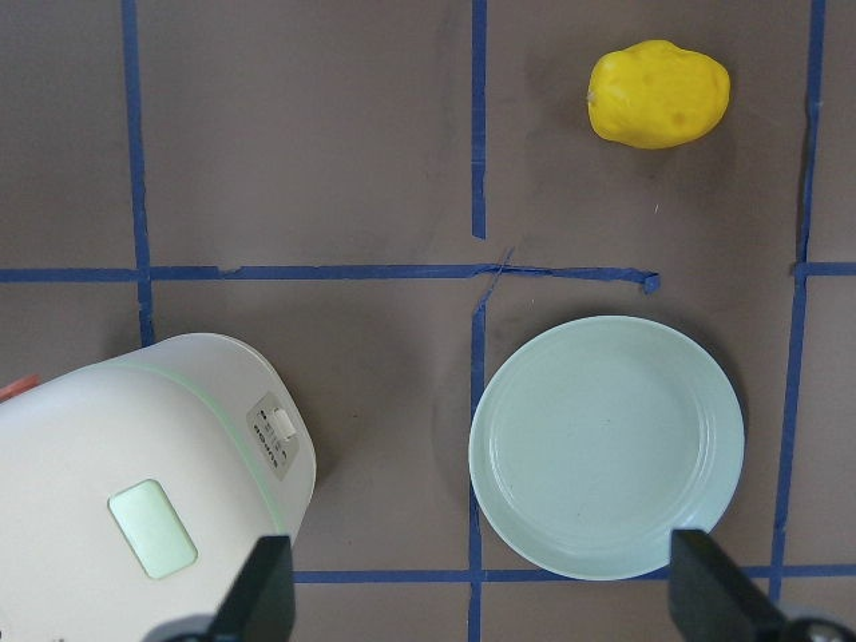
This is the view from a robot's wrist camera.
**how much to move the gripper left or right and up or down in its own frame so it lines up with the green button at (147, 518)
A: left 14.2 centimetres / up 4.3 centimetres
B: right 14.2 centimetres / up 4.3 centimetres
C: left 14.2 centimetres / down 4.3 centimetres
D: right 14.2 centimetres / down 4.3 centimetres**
C

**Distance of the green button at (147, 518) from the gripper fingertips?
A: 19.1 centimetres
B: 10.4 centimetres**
A

